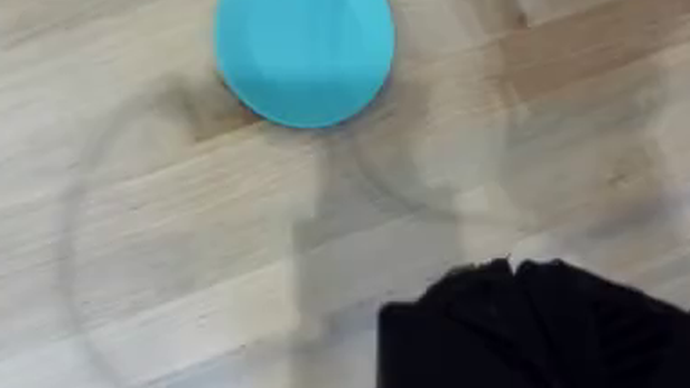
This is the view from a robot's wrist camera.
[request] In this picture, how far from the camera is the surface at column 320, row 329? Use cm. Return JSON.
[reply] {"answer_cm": 45.0}
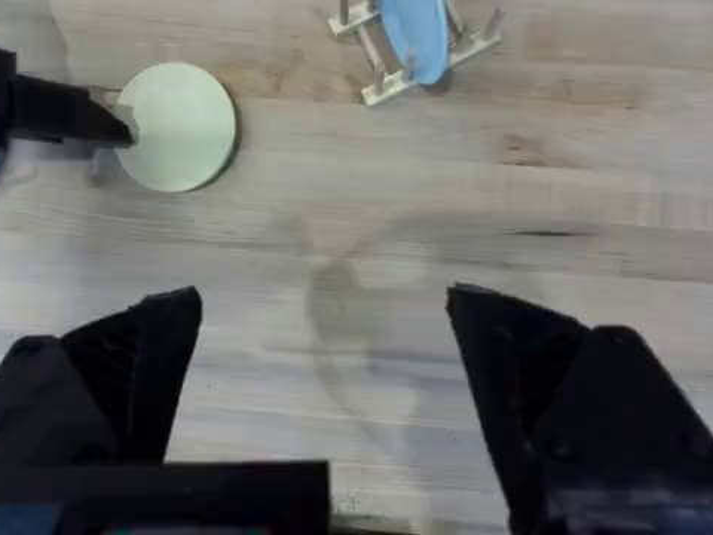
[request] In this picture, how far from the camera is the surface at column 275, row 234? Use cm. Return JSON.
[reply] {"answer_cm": 48.5}
